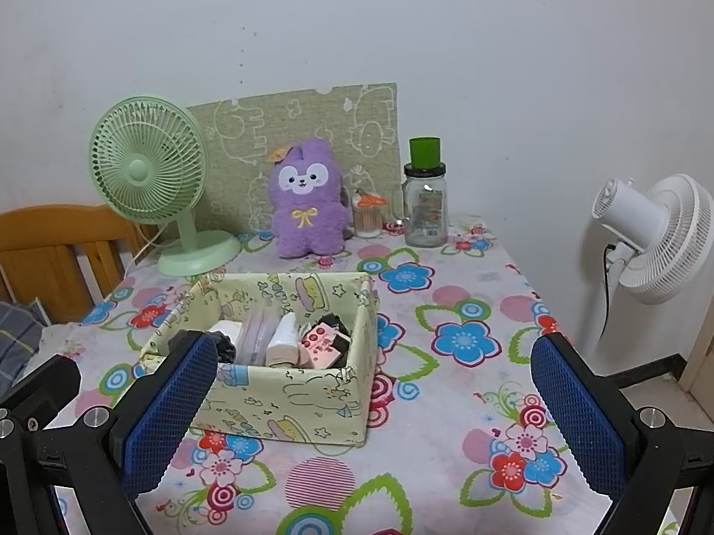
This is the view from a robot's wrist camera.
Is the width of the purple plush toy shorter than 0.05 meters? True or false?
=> false
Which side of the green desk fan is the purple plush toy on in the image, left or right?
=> right
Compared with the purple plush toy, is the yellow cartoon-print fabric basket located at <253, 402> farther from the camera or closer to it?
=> closer
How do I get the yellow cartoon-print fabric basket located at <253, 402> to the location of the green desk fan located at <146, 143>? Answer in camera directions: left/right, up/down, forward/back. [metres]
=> left: 0.244, up: 0.267 and forward: 0.217
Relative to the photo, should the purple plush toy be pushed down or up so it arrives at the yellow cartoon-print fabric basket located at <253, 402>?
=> down
